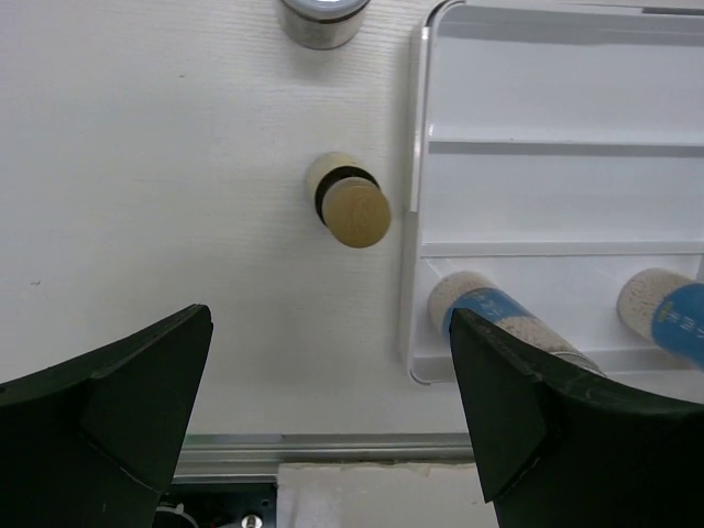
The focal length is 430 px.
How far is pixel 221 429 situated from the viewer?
0.383 meters

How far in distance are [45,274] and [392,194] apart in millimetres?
275

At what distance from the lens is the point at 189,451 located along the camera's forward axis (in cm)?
39.4

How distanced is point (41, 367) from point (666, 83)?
539mm

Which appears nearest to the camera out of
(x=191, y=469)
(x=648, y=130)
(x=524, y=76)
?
(x=524, y=76)

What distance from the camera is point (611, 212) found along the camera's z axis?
0.348m

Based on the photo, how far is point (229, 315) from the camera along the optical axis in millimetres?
352

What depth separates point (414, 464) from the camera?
405mm

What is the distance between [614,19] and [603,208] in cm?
13.7

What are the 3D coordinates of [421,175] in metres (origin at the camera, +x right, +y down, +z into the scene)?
(0.052, -0.062, 0.289)

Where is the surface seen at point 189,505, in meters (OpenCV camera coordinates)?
(-0.140, 0.216, 0.390)

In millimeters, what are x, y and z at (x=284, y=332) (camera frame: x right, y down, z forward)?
(-49, 54, 360)

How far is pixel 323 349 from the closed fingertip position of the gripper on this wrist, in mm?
225

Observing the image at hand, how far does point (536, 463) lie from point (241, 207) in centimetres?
28.3

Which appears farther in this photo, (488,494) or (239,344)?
(239,344)

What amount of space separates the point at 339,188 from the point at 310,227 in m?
0.150

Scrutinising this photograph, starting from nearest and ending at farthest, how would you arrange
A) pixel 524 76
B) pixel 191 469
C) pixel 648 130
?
1. pixel 524 76
2. pixel 648 130
3. pixel 191 469

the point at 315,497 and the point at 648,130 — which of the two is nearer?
the point at 648,130

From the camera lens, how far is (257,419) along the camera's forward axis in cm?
38.3

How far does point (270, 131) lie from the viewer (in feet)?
1.029

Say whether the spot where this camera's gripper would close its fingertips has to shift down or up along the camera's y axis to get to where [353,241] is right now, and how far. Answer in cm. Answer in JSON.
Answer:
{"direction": "up", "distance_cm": 2.8}

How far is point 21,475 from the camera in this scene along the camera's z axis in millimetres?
65

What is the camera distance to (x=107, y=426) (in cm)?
8.7

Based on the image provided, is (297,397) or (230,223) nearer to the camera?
(230,223)

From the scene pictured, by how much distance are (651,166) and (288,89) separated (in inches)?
11.39

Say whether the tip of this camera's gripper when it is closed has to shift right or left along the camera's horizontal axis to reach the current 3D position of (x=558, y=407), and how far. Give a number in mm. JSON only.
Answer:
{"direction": "right", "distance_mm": 43}

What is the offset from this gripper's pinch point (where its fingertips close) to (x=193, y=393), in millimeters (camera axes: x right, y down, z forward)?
(-42, 22, -15)
